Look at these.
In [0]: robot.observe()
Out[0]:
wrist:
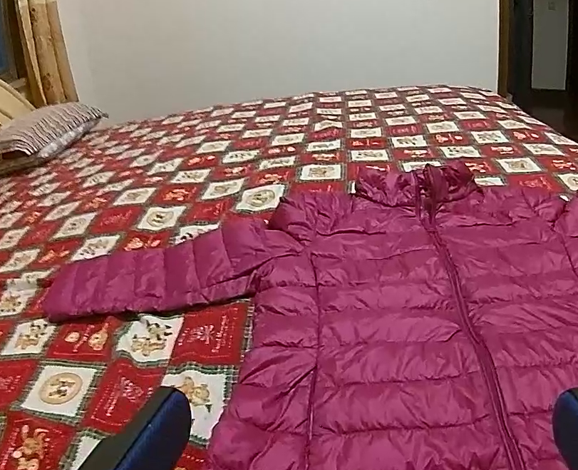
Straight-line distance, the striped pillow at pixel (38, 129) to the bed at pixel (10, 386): 129.3cm.
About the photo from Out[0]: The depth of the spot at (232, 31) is 231.3cm.
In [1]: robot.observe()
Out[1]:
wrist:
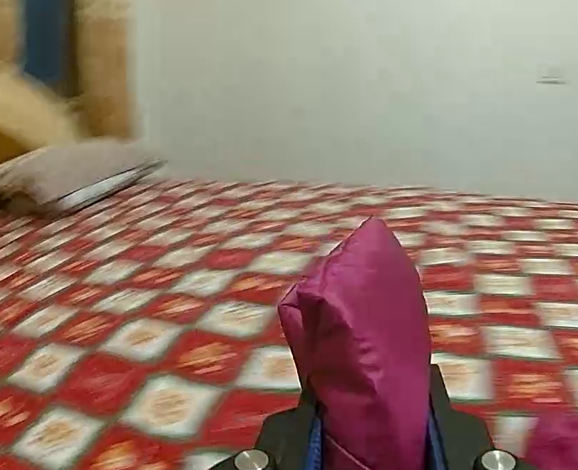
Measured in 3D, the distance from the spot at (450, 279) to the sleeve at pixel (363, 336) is 64.5cm.
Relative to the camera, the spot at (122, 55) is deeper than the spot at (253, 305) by 109.6cm.
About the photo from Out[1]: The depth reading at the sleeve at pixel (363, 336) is 9.3cm.
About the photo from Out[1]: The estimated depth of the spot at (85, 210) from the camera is 117.4cm.
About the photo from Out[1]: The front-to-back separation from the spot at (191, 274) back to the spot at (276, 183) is 62.8cm.
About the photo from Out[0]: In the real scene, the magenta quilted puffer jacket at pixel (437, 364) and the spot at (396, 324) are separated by 6.7cm, point to point.
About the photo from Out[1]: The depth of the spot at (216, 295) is 66.5cm.
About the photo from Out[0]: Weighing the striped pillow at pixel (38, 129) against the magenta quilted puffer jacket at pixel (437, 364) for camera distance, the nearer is the magenta quilted puffer jacket.
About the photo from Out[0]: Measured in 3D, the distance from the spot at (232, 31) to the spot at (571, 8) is 344.0cm.
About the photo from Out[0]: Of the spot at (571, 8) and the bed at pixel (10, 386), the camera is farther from the spot at (571, 8).
